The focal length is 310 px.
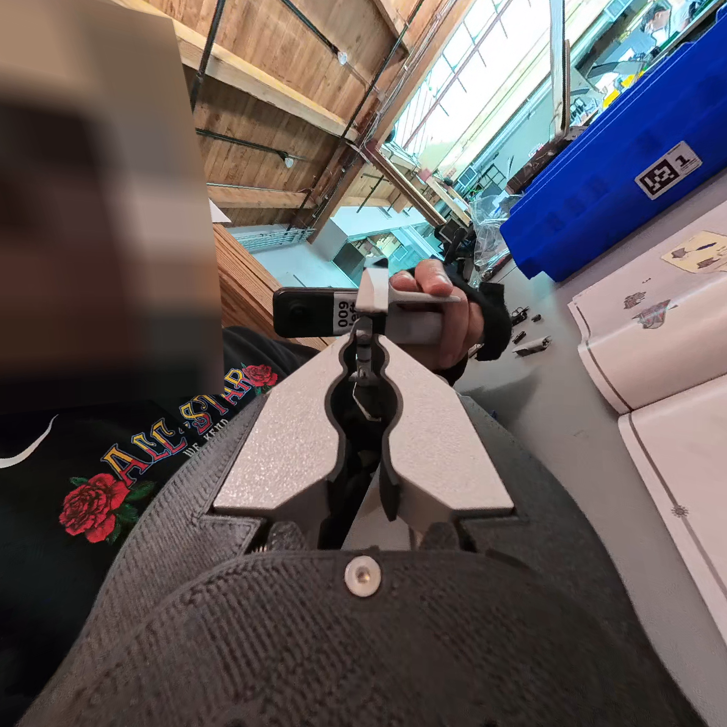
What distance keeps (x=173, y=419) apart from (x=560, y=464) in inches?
14.68

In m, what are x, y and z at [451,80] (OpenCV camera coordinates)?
(1.324, -4.272, 4.637)

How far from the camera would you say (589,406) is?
18.1 centimetres

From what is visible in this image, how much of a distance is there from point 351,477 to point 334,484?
320 mm

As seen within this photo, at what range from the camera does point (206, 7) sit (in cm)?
229.7

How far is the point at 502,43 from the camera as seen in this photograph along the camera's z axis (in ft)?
14.159

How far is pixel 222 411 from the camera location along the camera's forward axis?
0.385m

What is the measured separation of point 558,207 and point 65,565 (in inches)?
22.20

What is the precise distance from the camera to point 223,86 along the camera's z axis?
2.872 m

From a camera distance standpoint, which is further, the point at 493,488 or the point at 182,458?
the point at 182,458

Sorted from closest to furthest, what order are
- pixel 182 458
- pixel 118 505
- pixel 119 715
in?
pixel 119 715 → pixel 118 505 → pixel 182 458

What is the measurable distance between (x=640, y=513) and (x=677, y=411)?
4.5 cm

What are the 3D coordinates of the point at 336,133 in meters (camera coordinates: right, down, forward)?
(-0.386, -3.173, 4.252)

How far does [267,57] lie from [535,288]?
3.988 m

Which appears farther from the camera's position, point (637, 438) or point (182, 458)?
point (182, 458)

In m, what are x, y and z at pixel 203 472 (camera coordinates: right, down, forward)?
(-0.037, 0.025, 0.070)

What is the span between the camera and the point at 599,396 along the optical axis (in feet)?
0.594

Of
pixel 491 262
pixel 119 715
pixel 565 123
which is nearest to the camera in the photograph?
pixel 119 715

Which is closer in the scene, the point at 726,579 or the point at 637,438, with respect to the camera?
the point at 726,579

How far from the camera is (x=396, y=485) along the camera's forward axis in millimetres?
70

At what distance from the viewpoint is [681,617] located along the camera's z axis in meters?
0.089

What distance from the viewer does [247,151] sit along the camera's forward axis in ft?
12.018

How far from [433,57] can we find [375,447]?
5.592 m
